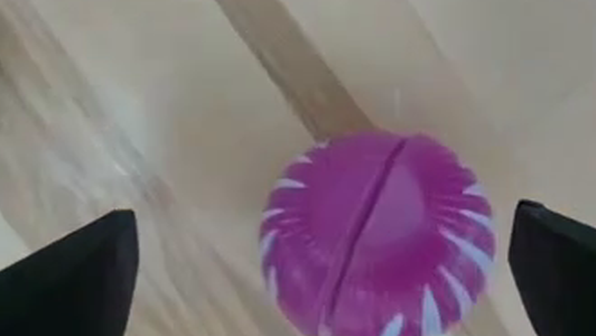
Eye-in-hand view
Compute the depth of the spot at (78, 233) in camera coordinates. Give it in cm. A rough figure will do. 9 centimetres
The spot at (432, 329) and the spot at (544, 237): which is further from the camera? the spot at (432, 329)
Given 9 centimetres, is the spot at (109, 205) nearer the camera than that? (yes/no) no
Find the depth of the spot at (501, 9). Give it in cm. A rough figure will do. 16 centimetres
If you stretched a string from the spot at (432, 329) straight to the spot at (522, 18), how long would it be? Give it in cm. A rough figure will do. 9 centimetres
